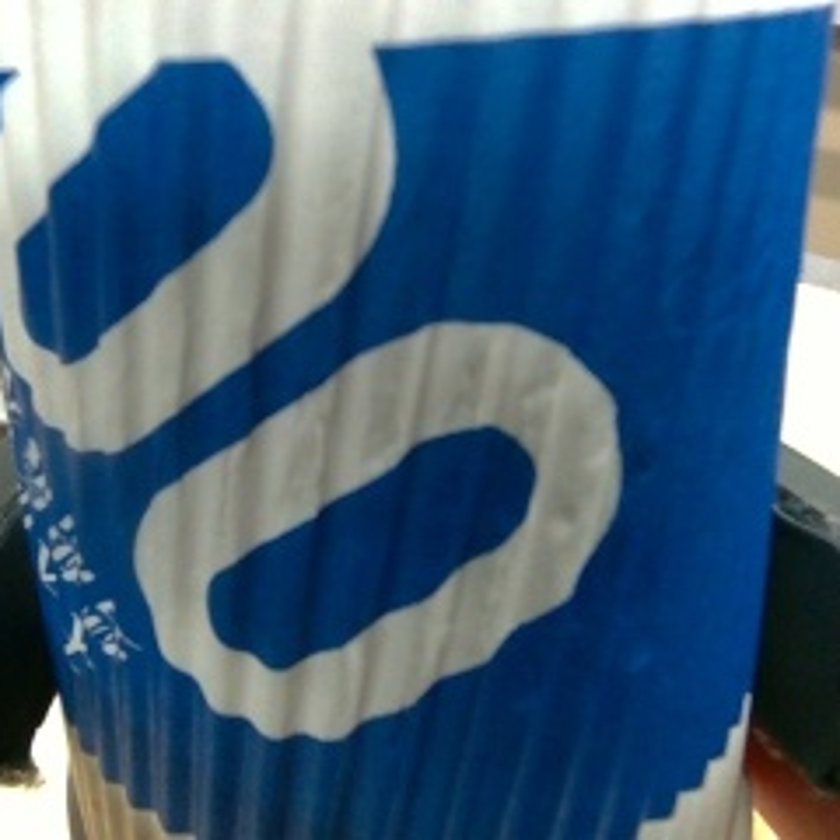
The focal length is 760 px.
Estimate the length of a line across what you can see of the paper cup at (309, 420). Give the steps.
Physical size: about 5.3 cm
Opposite edges: (12, 420), (775, 420)
Size in pixels = 775 - 12 = 763 px
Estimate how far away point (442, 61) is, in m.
0.04
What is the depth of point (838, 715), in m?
0.07
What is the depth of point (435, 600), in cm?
5.0
